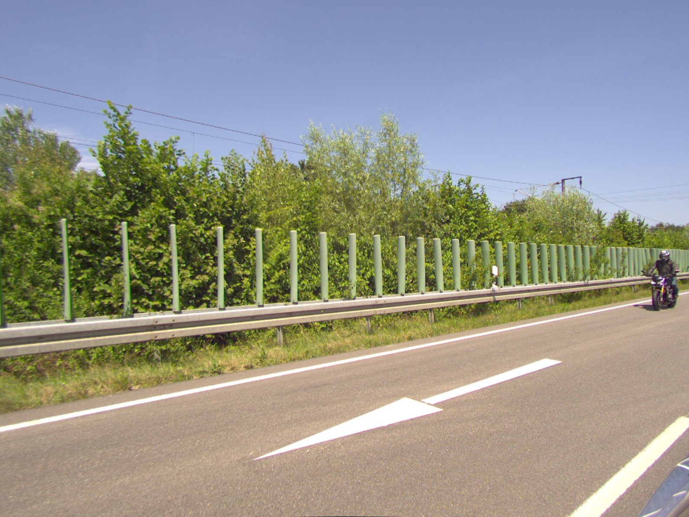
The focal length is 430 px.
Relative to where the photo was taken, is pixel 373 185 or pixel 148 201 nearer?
pixel 148 201

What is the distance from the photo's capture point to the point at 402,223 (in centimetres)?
1315

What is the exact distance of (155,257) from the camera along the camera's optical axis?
315 inches

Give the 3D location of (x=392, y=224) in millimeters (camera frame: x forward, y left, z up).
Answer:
(14537, -1646, 1113)

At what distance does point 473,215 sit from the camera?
14.4 meters

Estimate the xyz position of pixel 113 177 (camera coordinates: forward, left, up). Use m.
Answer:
(8.12, 4.38, 1.47)

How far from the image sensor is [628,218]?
1030 inches

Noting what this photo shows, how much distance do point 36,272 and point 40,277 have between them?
0.31 ft

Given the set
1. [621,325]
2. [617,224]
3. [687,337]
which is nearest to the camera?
[687,337]

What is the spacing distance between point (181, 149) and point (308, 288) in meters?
4.04

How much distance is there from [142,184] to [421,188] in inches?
308

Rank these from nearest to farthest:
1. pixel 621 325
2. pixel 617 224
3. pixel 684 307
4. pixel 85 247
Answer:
1. pixel 85 247
2. pixel 621 325
3. pixel 684 307
4. pixel 617 224

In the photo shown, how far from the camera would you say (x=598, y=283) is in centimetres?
1513

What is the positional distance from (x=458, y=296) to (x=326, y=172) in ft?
18.9

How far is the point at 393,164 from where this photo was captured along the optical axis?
14.1 metres

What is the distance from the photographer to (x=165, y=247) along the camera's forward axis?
794cm

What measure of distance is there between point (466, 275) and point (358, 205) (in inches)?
173

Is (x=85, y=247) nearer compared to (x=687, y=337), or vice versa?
(x=85, y=247)

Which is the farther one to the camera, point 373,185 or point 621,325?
point 373,185

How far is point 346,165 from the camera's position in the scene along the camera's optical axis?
12774 mm

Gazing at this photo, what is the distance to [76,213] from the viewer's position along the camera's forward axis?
7.11 m

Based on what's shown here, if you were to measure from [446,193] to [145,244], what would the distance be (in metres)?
10.1

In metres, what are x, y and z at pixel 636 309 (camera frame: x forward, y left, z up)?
(12.26, -8.42, -1.42)
